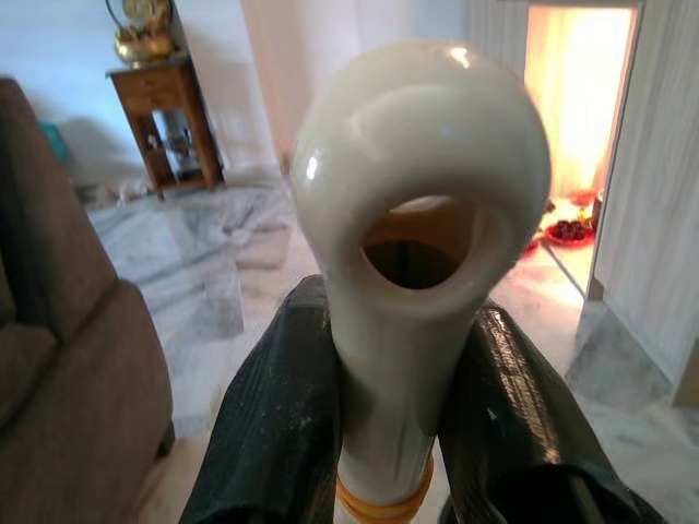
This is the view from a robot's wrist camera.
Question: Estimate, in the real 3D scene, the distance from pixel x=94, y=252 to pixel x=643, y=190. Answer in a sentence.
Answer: My estimate is 110.1 cm.

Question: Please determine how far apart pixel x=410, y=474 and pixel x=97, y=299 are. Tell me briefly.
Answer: Best guess: 86.0 cm.

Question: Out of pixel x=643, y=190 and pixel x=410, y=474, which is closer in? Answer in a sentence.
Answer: Pixel x=410, y=474 is closer to the camera.

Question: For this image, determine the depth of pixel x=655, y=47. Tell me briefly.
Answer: Looks like 86.4 cm.

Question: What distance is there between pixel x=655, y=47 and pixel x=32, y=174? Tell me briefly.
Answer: Around 118.0 cm, point to point.

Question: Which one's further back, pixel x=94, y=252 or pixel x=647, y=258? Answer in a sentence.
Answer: The farther one is pixel x=647, y=258.

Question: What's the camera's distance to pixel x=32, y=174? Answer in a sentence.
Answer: I'd estimate 77.5 cm.

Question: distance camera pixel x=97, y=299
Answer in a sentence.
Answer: Its depth is about 80.5 cm.

